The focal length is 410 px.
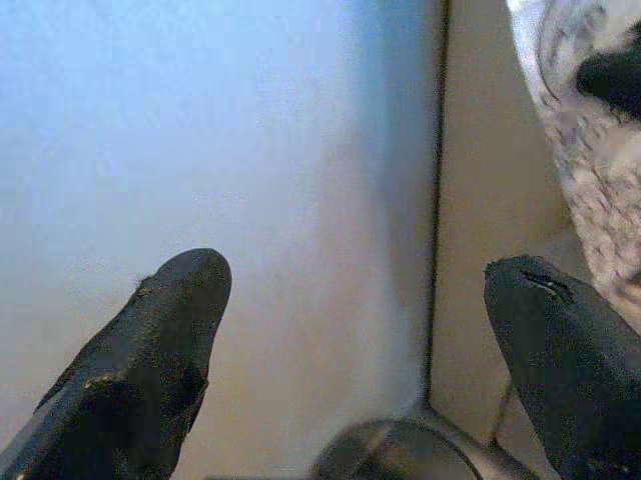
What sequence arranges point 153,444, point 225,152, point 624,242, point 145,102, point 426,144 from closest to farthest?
1. point 153,444
2. point 145,102
3. point 225,152
4. point 624,242
5. point 426,144

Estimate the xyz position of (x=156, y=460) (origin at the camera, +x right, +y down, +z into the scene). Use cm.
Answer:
(-2.8, 3.7, 6.8)

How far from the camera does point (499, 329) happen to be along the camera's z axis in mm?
95

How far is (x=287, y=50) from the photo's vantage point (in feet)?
0.805

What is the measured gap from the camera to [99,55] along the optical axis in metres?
0.176

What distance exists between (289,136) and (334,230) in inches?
4.24

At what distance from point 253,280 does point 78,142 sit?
158 millimetres

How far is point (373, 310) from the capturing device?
486 mm

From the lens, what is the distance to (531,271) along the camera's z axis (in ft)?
0.278

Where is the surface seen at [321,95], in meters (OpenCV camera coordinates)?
(-0.002, -0.099, 0.280)

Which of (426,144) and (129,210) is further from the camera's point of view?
(426,144)

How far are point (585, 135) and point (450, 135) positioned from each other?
0.468ft

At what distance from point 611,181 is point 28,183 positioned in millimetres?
342

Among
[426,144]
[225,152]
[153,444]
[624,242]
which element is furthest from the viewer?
[426,144]

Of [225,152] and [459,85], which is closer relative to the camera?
[225,152]

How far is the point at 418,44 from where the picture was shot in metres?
0.328

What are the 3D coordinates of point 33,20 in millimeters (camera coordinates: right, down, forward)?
(-111, -84, 156)

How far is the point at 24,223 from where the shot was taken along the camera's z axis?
0.596 feet

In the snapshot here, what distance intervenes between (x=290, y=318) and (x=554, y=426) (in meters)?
0.307

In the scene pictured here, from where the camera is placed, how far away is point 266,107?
252 millimetres

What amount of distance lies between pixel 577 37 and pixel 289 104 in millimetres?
172

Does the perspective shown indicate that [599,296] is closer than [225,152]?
Yes

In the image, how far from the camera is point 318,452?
555 millimetres
